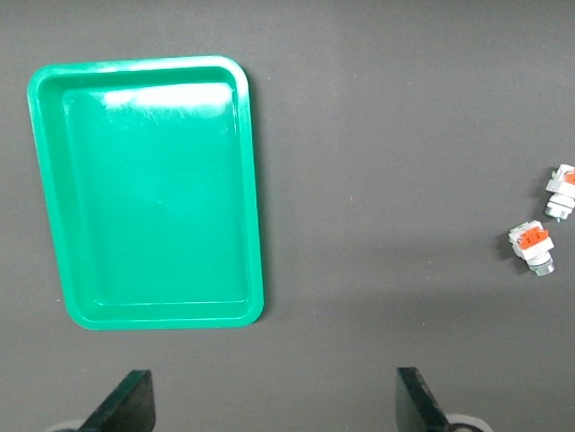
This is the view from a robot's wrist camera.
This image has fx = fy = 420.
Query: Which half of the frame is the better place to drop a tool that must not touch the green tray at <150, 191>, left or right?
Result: right
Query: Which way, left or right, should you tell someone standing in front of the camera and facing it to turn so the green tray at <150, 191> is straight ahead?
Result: right
